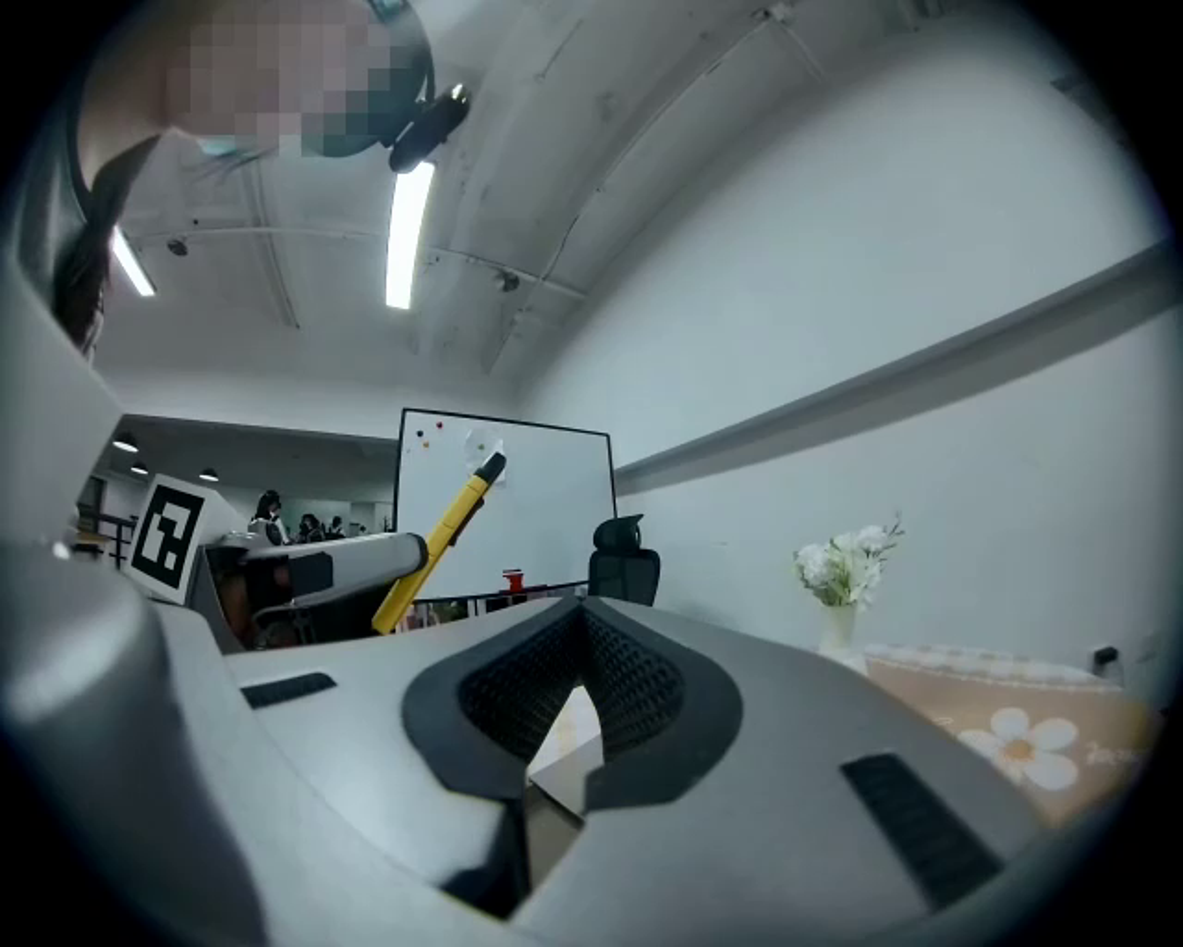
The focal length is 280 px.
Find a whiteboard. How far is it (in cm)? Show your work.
Position in the image: (544, 507)
Opposite edges: (496, 592), (512, 422)
Size in pixels = √((512 - 496)² + (592 - 422)²) = 171 px
Actual size ≈ 86.2 cm
Depth = focal length · actual size / size in pixels = 280 · 86.2 / 171 = 141.1 cm
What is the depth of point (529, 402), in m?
3.111
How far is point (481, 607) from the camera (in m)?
1.723
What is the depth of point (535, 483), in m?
1.452
